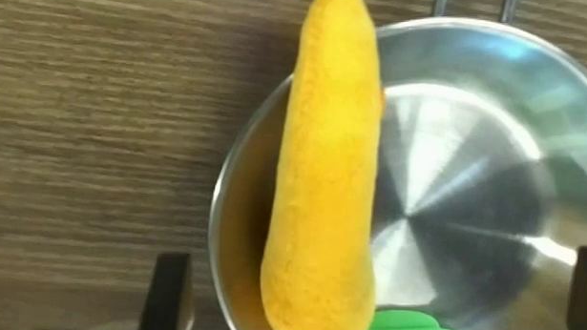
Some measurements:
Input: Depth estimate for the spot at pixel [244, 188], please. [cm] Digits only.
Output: 21.9
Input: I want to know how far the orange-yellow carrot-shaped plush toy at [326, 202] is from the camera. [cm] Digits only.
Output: 19.2
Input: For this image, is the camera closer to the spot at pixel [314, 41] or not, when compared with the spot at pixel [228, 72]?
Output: Yes.
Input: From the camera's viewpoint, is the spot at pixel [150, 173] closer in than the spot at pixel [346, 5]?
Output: No.
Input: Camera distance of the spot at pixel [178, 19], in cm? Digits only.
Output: 23.0
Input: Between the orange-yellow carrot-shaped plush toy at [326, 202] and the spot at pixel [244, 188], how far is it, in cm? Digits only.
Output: 3.6
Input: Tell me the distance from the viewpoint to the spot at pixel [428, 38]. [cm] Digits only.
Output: 21.9
